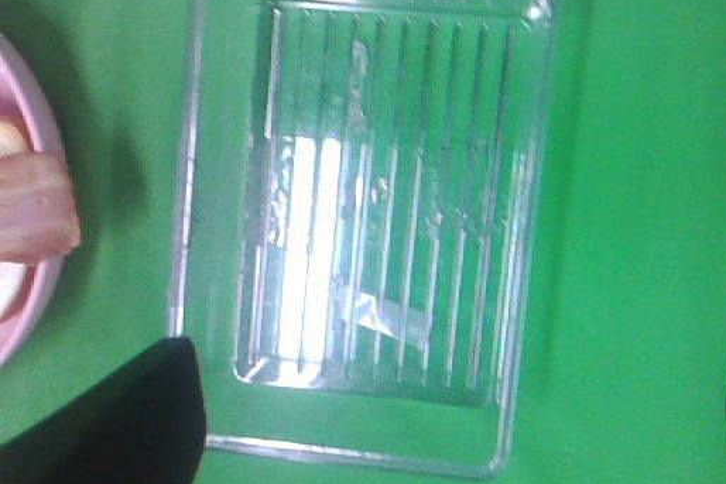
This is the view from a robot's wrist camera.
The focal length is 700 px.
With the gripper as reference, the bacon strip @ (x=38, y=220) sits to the left.
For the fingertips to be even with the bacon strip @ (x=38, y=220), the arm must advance 0.158 m.
